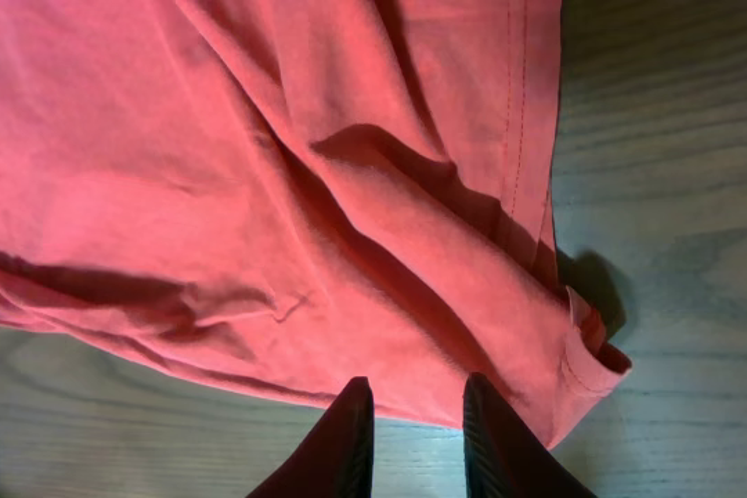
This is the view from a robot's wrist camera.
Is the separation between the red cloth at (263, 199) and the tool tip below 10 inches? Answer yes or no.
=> Yes.
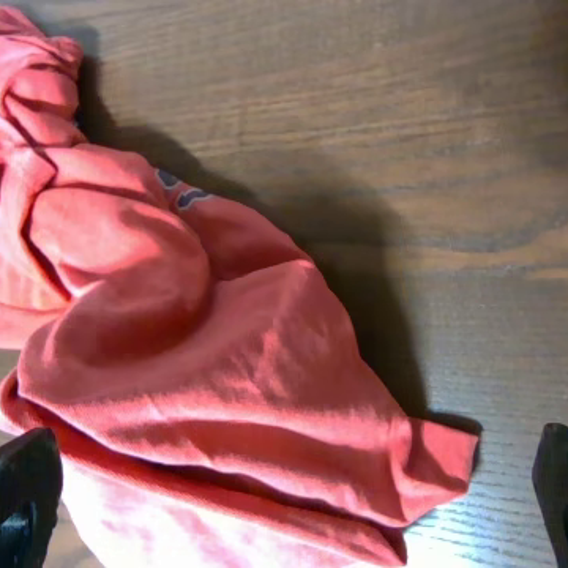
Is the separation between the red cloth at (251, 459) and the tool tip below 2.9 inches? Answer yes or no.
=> No.
